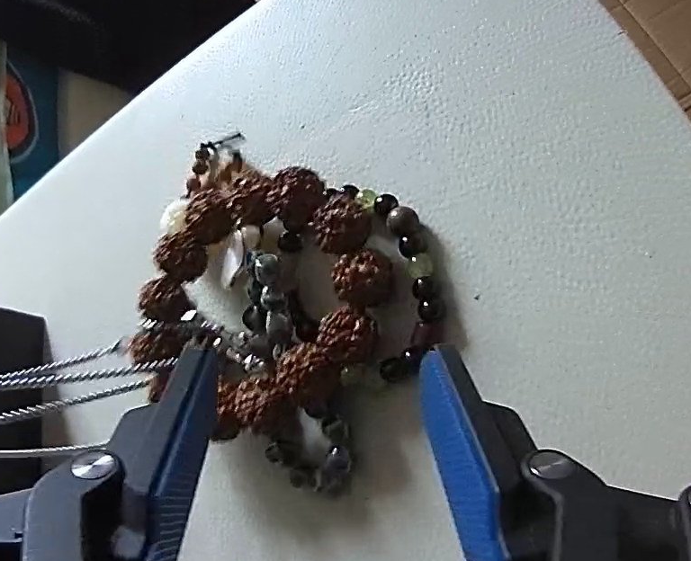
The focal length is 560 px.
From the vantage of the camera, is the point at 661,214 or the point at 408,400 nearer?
the point at 661,214

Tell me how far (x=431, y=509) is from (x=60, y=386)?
0.615ft

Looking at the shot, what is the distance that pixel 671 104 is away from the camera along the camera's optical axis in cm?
13.8

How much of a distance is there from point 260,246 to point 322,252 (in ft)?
0.068

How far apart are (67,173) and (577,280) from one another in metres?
0.260

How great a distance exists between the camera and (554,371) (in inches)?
5.75

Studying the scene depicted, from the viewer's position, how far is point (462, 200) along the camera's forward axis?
169mm

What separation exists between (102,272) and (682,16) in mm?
684

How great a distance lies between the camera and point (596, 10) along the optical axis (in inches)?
6.04

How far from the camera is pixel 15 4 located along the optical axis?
0.528 metres

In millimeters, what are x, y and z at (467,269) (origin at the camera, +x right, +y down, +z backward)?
(37, -3, -164)

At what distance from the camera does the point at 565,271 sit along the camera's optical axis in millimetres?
149

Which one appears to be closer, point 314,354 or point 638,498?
point 638,498

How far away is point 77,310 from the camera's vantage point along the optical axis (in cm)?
24.8

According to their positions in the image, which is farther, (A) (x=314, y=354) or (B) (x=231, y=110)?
(B) (x=231, y=110)

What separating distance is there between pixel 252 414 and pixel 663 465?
11.9 cm

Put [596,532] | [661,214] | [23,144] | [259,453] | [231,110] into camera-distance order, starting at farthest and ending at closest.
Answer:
[23,144] → [231,110] → [259,453] → [661,214] → [596,532]

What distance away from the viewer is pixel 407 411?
0.542ft

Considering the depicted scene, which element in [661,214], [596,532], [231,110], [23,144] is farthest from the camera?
[23,144]

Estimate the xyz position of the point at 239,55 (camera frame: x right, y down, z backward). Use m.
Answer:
(-0.047, -0.100, -0.229)

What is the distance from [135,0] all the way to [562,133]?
727mm

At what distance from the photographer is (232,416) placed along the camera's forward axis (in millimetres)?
167

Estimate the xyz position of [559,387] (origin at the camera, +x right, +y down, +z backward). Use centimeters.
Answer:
(5.9, 3.1, -14.5)
